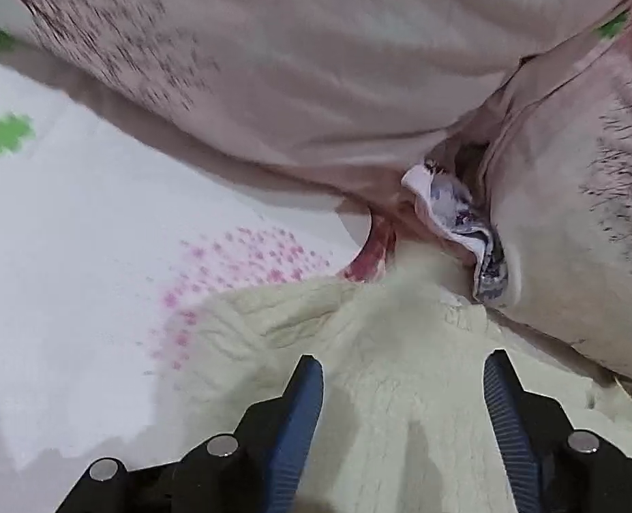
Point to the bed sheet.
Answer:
(32, 223)

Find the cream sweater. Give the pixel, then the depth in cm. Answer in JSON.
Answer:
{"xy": [408, 427], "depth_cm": 16.0}

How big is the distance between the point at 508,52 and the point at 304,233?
13.4 centimetres

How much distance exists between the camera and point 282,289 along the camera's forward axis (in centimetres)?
17.8

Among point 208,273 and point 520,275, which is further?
point 520,275

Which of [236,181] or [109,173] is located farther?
[236,181]

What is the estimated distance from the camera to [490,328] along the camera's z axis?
23.6 cm

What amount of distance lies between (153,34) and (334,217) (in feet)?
0.430

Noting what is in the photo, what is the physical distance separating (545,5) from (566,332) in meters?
0.198

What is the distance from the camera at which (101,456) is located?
0.117 meters

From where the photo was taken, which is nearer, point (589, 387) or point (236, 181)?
point (236, 181)

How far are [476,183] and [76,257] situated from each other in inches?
8.75

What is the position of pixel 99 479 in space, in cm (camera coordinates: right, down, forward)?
(-4.6, 4.3, 6.7)

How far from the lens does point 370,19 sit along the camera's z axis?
0.139 m

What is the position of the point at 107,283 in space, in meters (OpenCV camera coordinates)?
(-0.082, 0.010, 0.149)

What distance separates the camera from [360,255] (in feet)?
0.731

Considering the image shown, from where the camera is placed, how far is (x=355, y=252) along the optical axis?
0.222 metres

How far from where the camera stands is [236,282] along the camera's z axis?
0.586 ft

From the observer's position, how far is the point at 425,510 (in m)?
0.135
